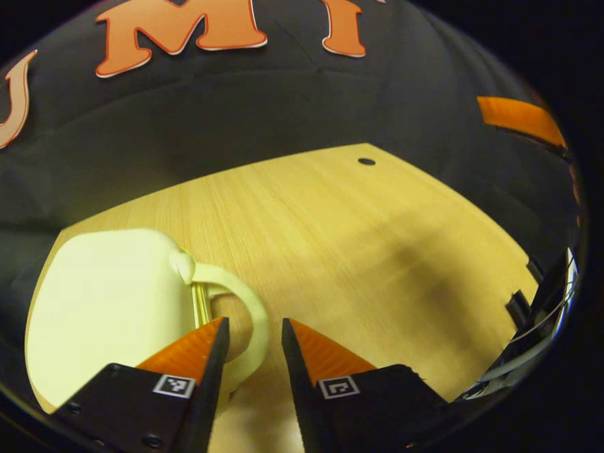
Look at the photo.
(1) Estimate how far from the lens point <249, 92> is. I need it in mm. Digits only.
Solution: 437
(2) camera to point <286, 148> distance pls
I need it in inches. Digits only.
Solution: 24.4
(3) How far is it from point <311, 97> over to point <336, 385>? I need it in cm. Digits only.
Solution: 67.8
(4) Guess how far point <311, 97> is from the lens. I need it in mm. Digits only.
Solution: 532
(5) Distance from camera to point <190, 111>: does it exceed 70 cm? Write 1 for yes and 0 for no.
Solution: 0
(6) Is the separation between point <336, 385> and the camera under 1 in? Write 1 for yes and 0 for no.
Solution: 0
